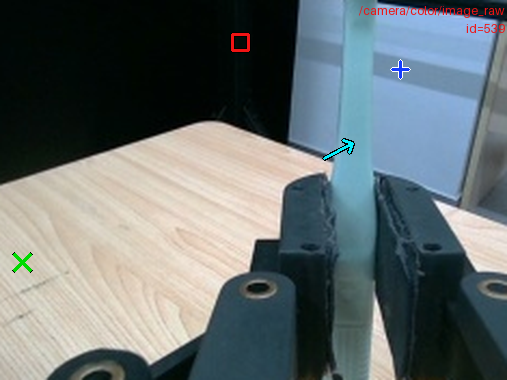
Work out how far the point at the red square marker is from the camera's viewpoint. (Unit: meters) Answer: 1.46
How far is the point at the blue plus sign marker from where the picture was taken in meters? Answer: 1.44
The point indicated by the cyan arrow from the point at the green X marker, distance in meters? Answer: 0.30
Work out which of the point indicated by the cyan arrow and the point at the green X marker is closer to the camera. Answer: point indicated by the cyan arrow
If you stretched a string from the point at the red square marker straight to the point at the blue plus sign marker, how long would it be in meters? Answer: 0.51
